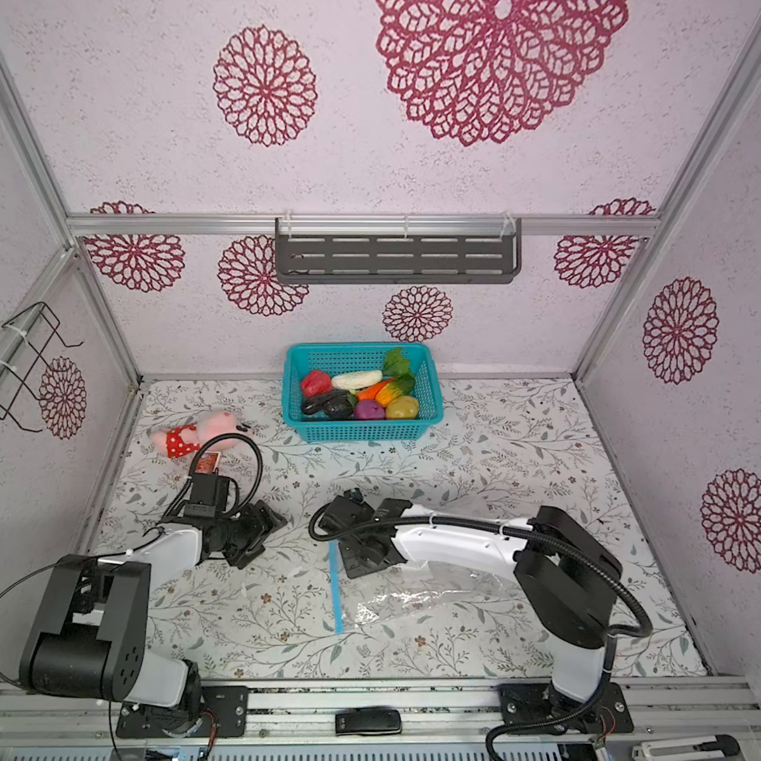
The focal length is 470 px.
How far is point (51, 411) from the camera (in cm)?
93.2
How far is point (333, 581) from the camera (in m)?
0.89
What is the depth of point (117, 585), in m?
0.46
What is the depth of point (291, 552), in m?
0.93
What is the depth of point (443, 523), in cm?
58.6
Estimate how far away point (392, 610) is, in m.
0.86
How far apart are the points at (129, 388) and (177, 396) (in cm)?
17.1
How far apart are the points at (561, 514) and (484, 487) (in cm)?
52.6
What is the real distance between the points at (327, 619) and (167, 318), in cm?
78.2
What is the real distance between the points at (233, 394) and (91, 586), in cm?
74.9
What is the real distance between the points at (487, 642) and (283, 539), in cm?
41.9
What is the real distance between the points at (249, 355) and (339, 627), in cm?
70.6
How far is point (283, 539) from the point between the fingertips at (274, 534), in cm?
3.1
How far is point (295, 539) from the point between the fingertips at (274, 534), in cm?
4.8
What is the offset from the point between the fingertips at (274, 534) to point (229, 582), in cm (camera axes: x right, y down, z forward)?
-8.0, 8.1, -3.5
